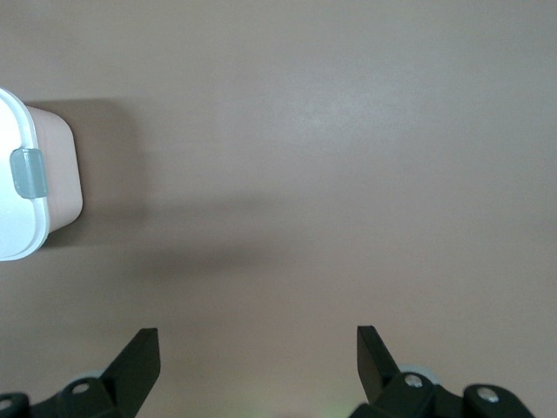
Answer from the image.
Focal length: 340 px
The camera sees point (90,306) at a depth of 0.636 meters.
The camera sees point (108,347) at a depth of 0.652 meters.
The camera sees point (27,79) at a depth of 0.563 meters.
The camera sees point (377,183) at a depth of 0.589 meters.
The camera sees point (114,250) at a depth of 0.616 meters.
